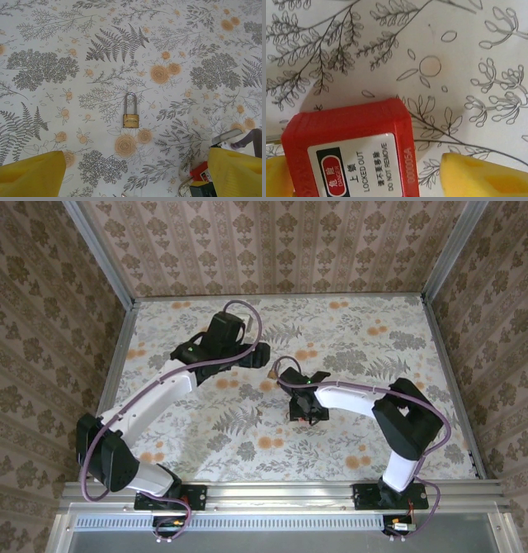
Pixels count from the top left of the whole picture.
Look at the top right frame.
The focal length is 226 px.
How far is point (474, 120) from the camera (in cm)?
9.9
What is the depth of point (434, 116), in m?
0.098
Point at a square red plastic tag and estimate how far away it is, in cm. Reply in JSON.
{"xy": [352, 131], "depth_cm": 7.7}
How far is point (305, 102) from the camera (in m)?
0.094
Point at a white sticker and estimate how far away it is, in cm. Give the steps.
Position in the image: (357, 168)
Edge pixels: (315, 179), (398, 165)
Size in the image = √((398 - 315)² + (179 - 165)²) = 84 px
True size ≈ 3.0 cm
Depth = focal length × true size / size in the image = 226 × 3.0 / 84 = 8.1 cm
